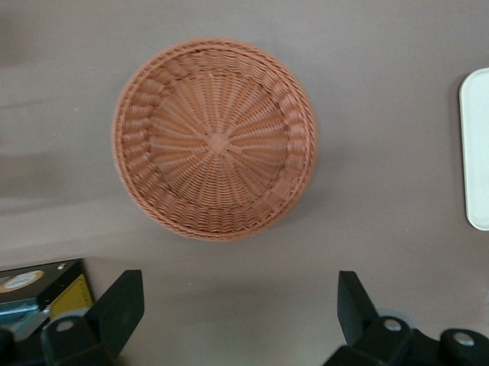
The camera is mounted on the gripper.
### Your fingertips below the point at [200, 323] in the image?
no

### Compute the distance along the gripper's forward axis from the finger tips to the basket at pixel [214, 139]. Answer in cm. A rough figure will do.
36

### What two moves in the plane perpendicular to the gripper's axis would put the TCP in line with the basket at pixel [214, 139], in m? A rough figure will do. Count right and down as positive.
-0.07, -0.04

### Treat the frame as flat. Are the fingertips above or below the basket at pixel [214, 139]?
below

